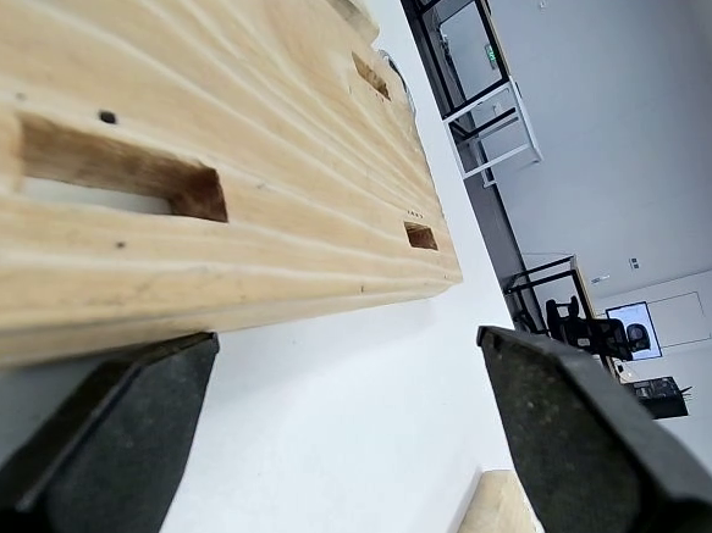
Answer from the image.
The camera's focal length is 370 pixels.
camera depth of the spot at pixel (421,254)	18.3 cm.
proximity winner the spot at pixel (165,457) vs the spot at pixel (403,107)	The spot at pixel (165,457).
lens-to-spot at pixel (307,444) distance	11.5 cm.
the spot at pixel (305,436) vs the spot at pixel (202,420) nearer	The spot at pixel (202,420).
camera-to-spot at pixel (470,521) distance	17.1 cm.
